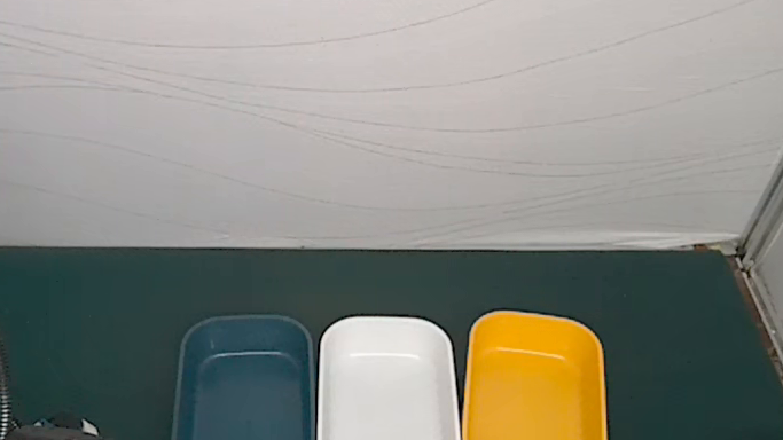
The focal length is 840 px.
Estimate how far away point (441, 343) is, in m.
1.055
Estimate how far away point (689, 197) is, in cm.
120.5
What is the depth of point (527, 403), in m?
1.065
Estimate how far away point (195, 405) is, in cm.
105.1
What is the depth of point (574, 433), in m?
1.032
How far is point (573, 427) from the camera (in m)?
1.040
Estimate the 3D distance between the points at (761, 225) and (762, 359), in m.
0.220
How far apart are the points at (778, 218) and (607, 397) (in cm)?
44.7
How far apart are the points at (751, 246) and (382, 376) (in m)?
0.613
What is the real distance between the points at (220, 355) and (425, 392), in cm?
26.8
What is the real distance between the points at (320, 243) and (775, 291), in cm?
68.0
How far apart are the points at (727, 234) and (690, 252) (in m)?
0.060
